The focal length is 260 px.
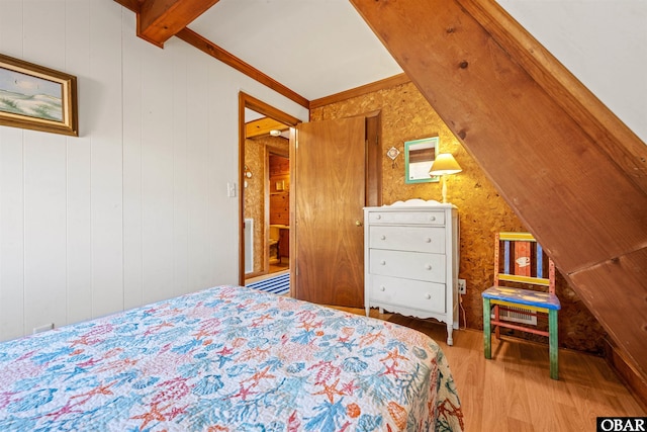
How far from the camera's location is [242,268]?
2.42 metres

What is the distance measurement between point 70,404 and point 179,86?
207 cm

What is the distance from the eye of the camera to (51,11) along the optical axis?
1.44 m

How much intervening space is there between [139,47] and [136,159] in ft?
2.55

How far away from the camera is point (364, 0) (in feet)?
2.76

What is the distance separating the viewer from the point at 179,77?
6.57 feet

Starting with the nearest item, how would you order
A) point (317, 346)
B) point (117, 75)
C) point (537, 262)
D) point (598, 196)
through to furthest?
point (598, 196) → point (317, 346) → point (117, 75) → point (537, 262)

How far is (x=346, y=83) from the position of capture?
2.88 metres

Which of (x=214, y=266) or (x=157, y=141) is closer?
(x=157, y=141)

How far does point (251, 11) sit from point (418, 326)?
2.92 m

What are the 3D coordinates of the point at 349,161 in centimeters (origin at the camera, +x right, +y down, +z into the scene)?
(29, -61, 290)

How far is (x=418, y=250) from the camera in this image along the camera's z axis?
84.9 inches

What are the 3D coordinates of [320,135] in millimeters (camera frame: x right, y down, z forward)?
(-29, -943, 3045)

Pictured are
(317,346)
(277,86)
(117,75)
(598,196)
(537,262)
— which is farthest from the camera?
(277,86)

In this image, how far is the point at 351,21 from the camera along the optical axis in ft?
6.36

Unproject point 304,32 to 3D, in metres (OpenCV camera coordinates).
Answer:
(-0.15, -1.45, 2.08)

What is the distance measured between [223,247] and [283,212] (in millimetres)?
3850

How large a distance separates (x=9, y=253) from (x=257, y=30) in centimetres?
209

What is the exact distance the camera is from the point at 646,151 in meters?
0.48

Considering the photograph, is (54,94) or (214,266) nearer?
(54,94)

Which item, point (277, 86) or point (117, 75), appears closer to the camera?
point (117, 75)

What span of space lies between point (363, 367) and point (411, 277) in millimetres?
1588

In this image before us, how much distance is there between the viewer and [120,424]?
53 cm
